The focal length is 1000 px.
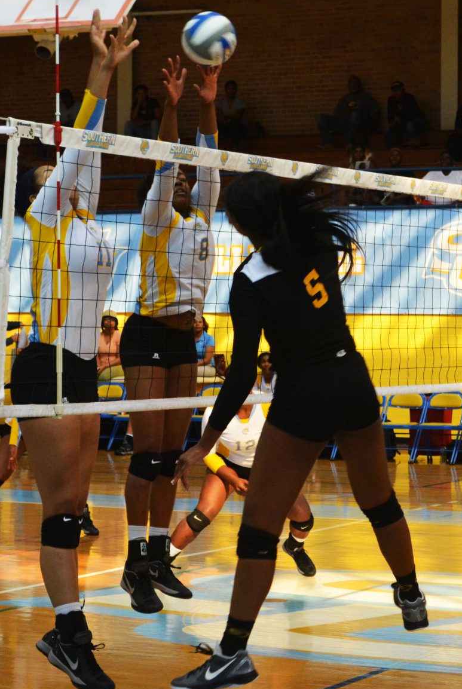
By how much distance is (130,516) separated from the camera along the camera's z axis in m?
4.91

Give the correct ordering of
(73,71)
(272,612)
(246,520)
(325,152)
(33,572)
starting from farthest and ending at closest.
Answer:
(73,71), (325,152), (33,572), (272,612), (246,520)

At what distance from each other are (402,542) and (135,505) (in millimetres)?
1531

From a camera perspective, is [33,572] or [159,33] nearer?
[33,572]

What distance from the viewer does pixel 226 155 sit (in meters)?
4.98

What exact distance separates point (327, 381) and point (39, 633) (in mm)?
2154

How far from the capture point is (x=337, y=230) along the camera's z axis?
367 cm

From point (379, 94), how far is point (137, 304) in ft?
42.0

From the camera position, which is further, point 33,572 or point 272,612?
point 33,572

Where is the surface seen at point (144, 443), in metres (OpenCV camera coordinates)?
(-0.42, 0.49, 4.89)

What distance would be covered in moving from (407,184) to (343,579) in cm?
238

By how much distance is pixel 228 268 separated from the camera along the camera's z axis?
518 inches

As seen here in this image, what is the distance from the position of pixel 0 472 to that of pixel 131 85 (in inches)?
509

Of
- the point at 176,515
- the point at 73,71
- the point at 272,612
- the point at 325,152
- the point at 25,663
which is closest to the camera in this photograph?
the point at 25,663

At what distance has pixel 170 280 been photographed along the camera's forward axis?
197 inches

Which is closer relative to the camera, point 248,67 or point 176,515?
point 176,515

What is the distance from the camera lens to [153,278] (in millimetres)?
4972

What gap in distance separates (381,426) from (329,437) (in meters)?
0.29

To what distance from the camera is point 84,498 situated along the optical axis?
412 centimetres

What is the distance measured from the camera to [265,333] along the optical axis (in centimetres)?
355

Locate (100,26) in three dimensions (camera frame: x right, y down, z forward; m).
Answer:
(-0.56, -1.36, 4.26)

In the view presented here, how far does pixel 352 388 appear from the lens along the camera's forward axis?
11.6 ft

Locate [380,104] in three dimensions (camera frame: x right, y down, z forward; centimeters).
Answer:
(257, -414, 1717)
